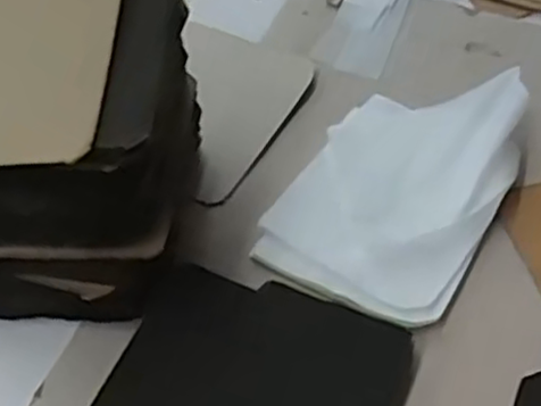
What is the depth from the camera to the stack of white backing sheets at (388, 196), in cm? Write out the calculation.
Edge pixels: (517, 67), (383, 319)
True size across the line of sight ~ 16.4 cm
Size in the image = sqrt((517 - 383)**2 + (319 - 67)**2) = 285 px
Focal length ~ 810 px
Depth = focal length * true size / size in the image = 810 * 16.4 / 285 = 46.6 cm
